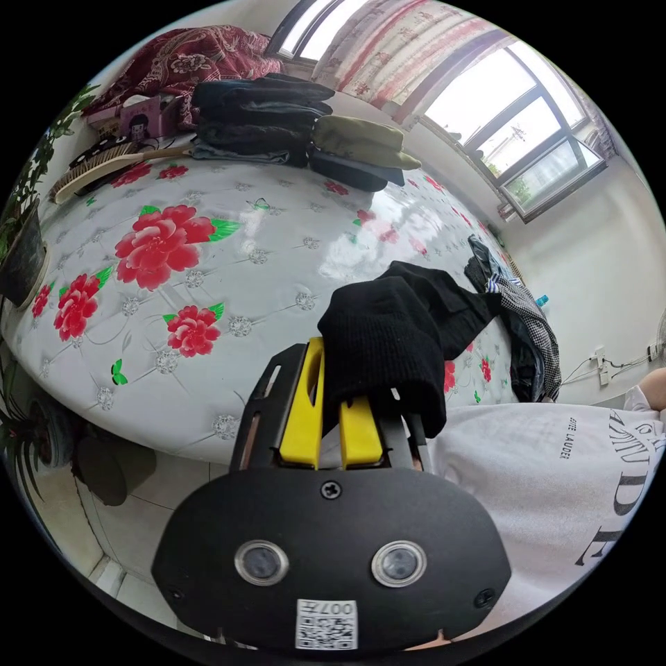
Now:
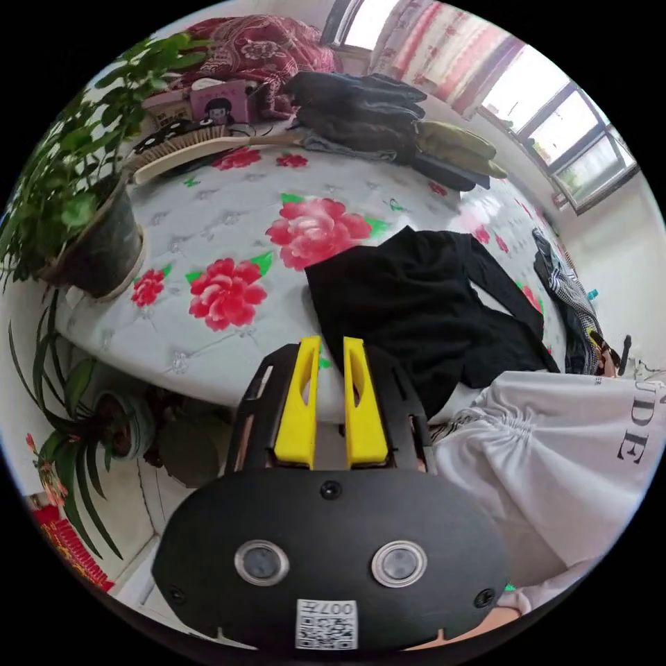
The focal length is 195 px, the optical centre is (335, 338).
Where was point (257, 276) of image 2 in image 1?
[95, 290]
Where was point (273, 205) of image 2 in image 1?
[132, 218]
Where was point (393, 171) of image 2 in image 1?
[282, 173]
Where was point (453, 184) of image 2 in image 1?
[357, 183]
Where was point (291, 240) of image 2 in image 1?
[130, 252]
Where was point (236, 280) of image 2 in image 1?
[83, 294]
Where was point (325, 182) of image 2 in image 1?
[191, 189]
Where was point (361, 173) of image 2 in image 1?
[237, 176]
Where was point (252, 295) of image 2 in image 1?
[88, 309]
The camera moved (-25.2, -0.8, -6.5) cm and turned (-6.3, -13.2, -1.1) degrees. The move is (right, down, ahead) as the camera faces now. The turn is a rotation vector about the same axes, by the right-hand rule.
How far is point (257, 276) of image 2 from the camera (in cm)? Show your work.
Same point in image 1: (95, 290)
Lens distortion: too large to triangulate
Depth by eye ≈ 33.0 cm
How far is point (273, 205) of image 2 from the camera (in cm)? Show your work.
Same point in image 1: (132, 218)
Lens distortion: too large to triangulate
Depth by eye ≈ 36.9 cm
